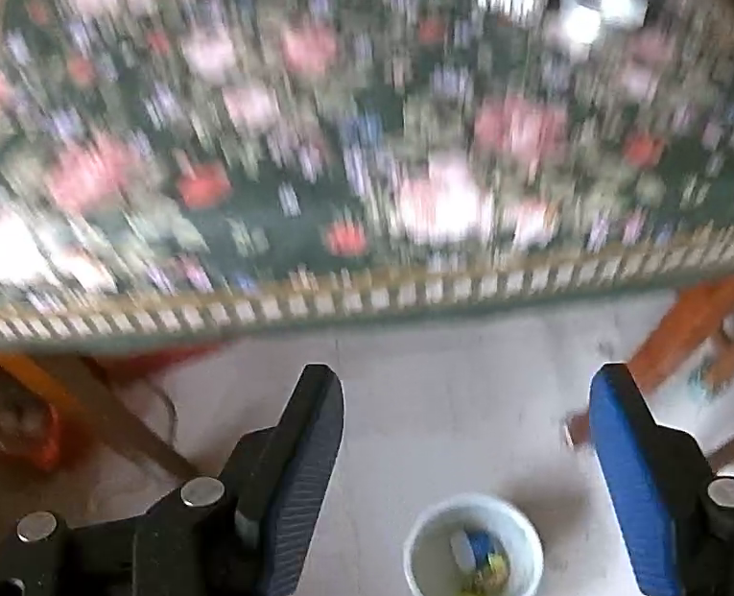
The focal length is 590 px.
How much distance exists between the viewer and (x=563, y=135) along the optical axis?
0.33 meters

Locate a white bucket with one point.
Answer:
[434,577]

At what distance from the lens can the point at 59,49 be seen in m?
0.40

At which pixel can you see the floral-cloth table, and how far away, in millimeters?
(371, 284), 355 millimeters

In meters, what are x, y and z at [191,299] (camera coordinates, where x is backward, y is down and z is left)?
(-0.354, 0.003, 0.109)

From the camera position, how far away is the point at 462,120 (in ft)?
1.11

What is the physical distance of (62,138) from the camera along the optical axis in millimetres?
340

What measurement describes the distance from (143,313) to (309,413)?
11.48 inches

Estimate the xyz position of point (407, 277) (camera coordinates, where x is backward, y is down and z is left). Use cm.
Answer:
(-35.3, -1.2, -2.4)

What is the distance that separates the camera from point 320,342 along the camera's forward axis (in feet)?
3.56

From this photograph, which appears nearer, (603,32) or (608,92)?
(608,92)

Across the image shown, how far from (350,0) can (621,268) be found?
28.5cm

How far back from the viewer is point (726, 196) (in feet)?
1.03

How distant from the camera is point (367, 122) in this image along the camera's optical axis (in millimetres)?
338

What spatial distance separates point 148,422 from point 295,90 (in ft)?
2.67

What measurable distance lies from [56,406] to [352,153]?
0.45m

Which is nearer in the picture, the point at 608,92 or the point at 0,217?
the point at 0,217

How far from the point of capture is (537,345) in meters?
1.07

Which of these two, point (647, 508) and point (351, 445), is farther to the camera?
point (351, 445)
